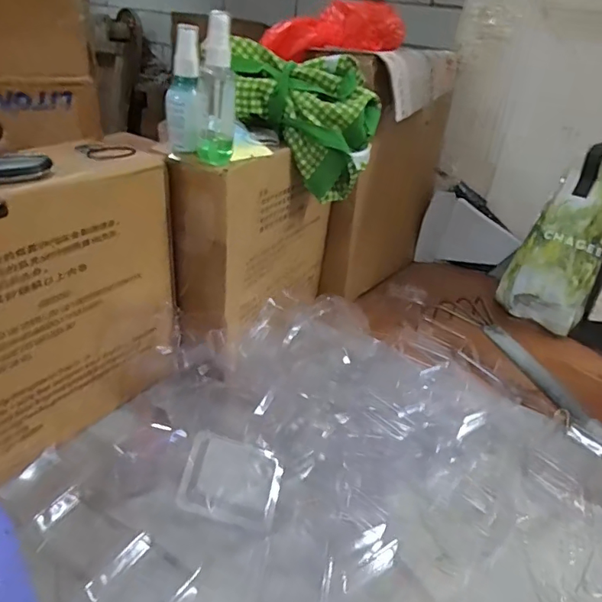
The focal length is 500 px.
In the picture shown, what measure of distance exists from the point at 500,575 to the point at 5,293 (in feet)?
1.635

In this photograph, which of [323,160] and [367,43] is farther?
[367,43]

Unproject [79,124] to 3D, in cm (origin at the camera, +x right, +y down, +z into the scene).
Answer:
(-27.8, -22.1, 62.7)

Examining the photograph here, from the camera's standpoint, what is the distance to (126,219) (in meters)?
0.503

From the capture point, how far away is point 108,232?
0.489m

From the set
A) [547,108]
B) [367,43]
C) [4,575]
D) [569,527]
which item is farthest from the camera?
[547,108]

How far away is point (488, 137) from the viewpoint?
0.945m

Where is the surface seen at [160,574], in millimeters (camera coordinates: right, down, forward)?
(-119, 231, 423)

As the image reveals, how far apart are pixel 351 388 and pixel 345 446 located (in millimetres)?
75

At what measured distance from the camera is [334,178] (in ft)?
2.056

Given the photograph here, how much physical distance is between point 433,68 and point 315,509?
665 mm

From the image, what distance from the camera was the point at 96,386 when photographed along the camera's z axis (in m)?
0.555

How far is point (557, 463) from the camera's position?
561mm

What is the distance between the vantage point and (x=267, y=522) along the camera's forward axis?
46.3 cm

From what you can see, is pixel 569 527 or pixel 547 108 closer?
pixel 569 527

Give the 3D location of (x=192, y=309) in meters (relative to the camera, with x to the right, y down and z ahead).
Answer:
(-0.130, 0.011, 0.597)

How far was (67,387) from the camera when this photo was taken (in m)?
0.524

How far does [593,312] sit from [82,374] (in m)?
0.798

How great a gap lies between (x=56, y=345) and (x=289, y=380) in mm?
256

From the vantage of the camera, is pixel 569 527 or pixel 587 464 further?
pixel 587 464

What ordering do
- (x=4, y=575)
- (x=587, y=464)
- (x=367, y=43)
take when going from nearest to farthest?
(x=4, y=575), (x=587, y=464), (x=367, y=43)

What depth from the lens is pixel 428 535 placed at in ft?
1.548

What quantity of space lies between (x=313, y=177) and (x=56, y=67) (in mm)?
965
